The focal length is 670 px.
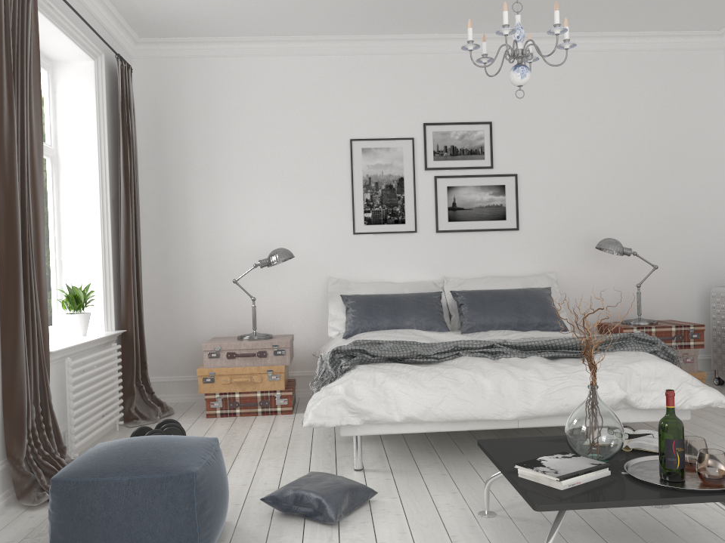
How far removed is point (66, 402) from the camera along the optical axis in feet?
12.5

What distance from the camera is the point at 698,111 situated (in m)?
5.87

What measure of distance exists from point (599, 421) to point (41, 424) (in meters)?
2.67

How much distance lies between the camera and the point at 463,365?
3.65 meters

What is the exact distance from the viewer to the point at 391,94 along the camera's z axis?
5.74 metres

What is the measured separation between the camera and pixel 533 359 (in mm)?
3690

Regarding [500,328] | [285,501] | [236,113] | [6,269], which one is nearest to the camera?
[285,501]

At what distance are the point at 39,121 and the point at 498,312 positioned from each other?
3336 mm

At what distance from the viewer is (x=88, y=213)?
4.79 meters

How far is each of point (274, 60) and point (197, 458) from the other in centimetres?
404

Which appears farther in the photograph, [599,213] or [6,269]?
[599,213]

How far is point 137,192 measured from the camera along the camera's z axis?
527 cm

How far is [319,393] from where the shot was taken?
3484mm

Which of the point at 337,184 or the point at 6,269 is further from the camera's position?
the point at 337,184

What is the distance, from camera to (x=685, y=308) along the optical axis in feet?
19.2

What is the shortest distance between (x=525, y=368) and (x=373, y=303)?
5.92 feet

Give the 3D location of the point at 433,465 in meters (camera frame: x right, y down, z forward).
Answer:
(0.38, 1.04, 3.57)

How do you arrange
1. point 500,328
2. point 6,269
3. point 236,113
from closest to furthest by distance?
1. point 6,269
2. point 500,328
3. point 236,113

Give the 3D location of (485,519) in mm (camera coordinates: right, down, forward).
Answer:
(515, 1037, 2789)

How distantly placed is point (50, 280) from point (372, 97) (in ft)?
9.60

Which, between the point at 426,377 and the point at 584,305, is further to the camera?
the point at 584,305

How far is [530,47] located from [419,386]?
1910mm

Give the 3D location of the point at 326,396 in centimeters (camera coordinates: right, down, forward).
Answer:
(-18, 63, 337)
